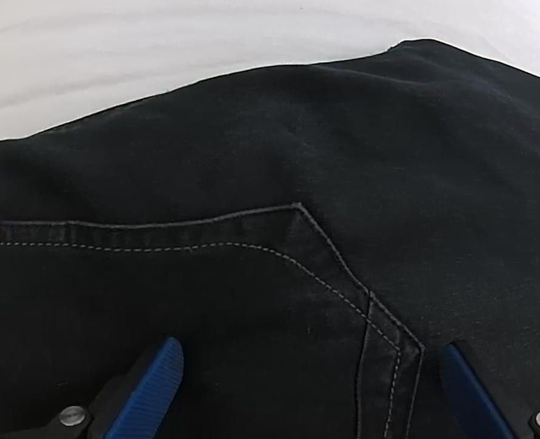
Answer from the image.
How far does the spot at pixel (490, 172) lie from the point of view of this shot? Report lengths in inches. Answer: 6.0 in
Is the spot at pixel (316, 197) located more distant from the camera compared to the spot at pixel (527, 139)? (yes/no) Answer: no
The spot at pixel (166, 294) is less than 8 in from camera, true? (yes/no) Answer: yes
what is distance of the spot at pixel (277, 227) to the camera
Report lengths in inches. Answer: 5.3 in
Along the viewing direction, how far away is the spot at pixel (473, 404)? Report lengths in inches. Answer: 3.2 in
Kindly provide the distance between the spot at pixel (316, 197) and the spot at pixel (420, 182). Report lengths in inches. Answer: 1.8 in
